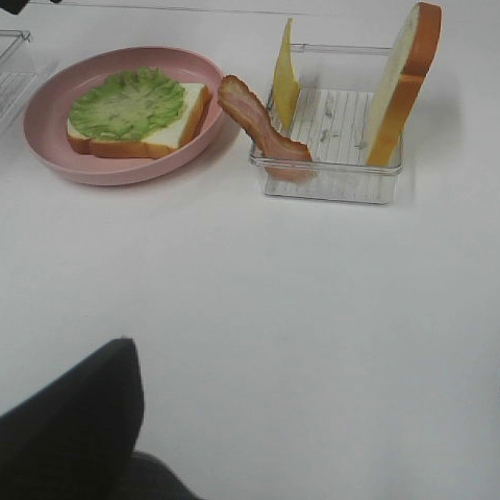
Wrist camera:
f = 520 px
If the camera had to face the slice at column 414, row 49 squarely, which way would it rotate, left or right? Right
With x increasing toward the image's left edge, which of the bacon strip at column 238, row 101 or the slice at column 414, row 49 has the smaller x? The slice
